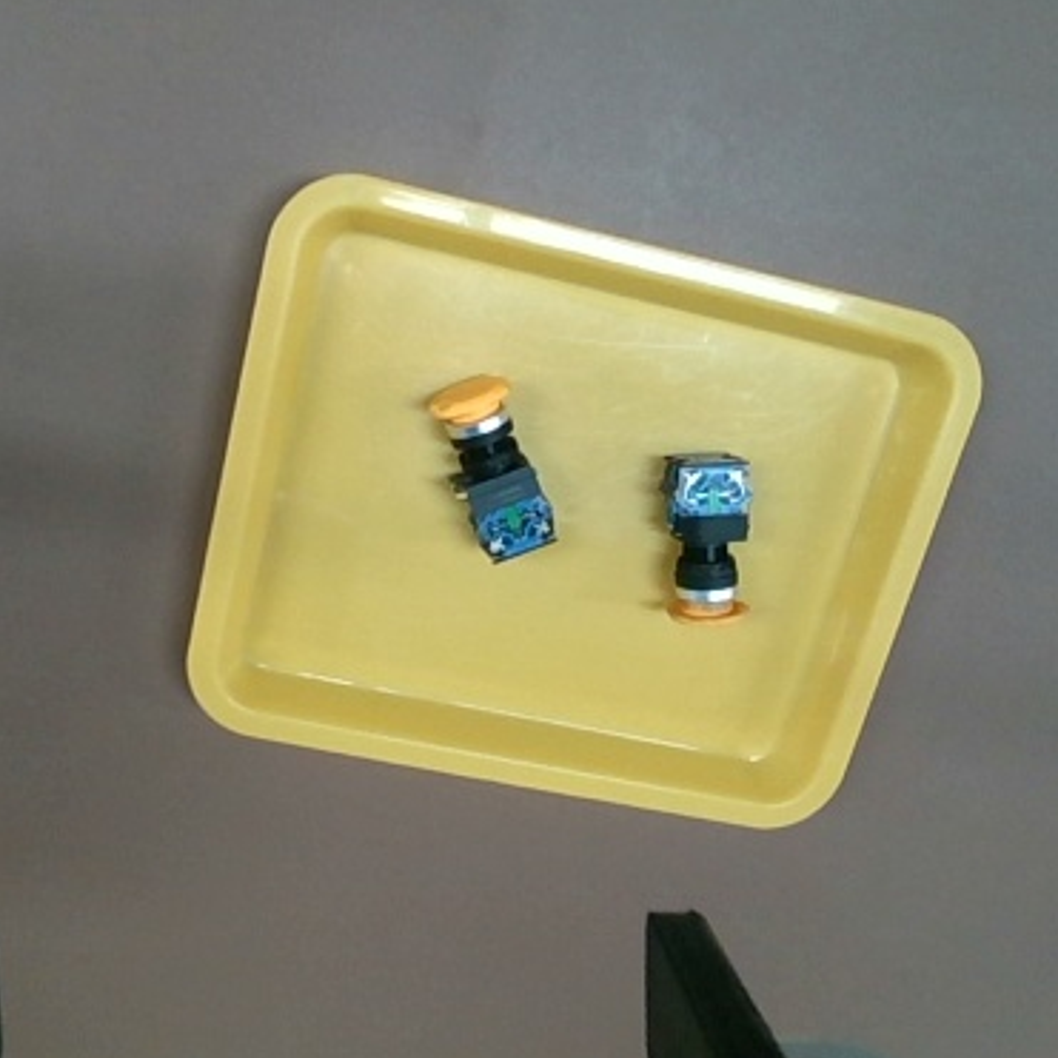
Can you tell how far the yellow tray located at <389, 640> is from the camera, in cm?
Around 55.2 cm.
Is the width of the yellow tray located at <389, 640> above 50 cm?
No.
